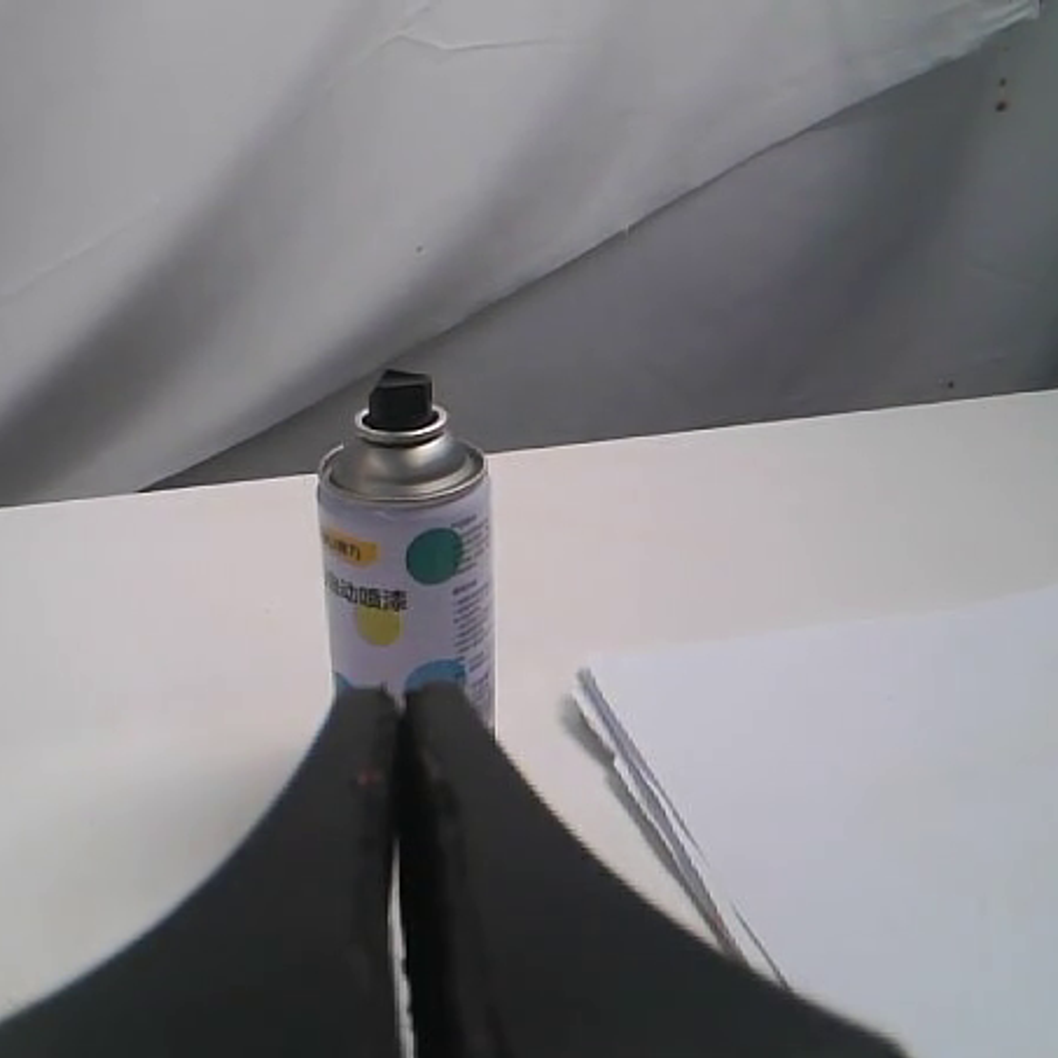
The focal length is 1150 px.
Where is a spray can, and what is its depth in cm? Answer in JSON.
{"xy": [407, 587], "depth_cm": 38.7}
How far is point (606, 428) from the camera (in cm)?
103.9
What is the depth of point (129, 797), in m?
0.441
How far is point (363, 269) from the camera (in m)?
0.924
